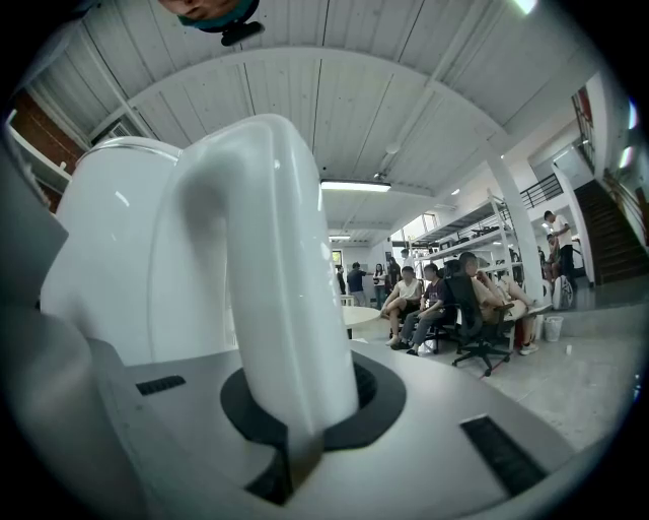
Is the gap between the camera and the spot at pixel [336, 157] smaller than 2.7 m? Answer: yes
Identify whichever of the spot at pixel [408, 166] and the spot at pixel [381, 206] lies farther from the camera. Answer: the spot at pixel [381, 206]
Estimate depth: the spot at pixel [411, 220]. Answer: 3.6 m
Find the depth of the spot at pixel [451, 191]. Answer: 2.3 m
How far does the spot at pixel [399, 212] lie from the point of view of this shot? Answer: 3.7 m
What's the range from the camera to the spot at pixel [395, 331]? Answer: 2.1 m
